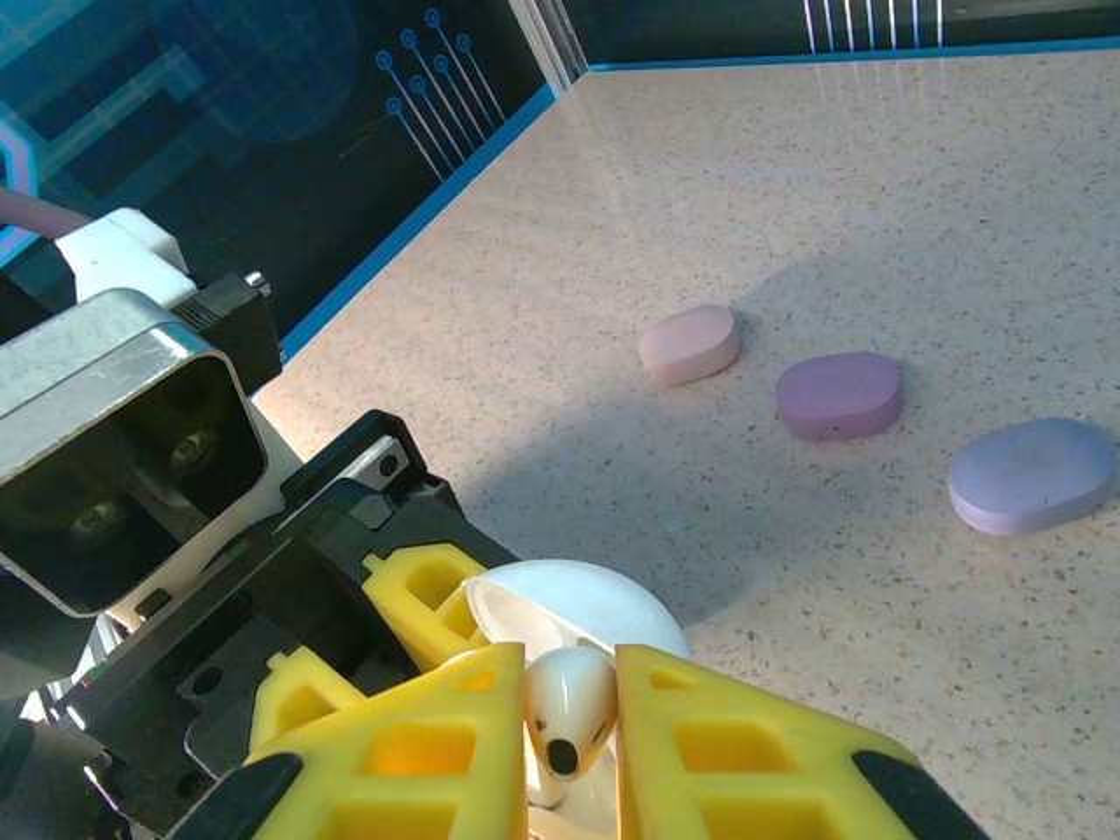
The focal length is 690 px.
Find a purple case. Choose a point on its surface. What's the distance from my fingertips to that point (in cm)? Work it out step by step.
Where the fingertips would meet: pixel (572, 681), depth ≈ 9.3 cm
Purple case: pixel (839, 392), depth ≈ 33.7 cm
Ahead = object depth − fingertip depth = 33.7 − 9.3 = 24.4 cm
Right of the fingertips ≈ 13.5 cm
Down from the fingertips ≈ -5.1 cm
Total distance = √(ahead² + right² + down²) = √(24.4² + 13.5² + (-5.1)²) = 28.3 cm
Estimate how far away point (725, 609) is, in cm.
32.1
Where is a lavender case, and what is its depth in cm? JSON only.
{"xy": [1033, 473], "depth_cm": 27.1}
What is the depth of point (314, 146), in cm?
67.9
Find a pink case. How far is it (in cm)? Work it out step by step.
Position in the image: (688, 343)
Edge pixels: (641, 362), (737, 330)
Size in the image = √((737 − 641)² + (362 − 330)²) = 101 px
Real size ≈ 5.9 cm
Distance = focal length × real size / size in the image = 690 × 5.9 / 101 = 40.3 cm
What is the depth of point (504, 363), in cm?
51.1
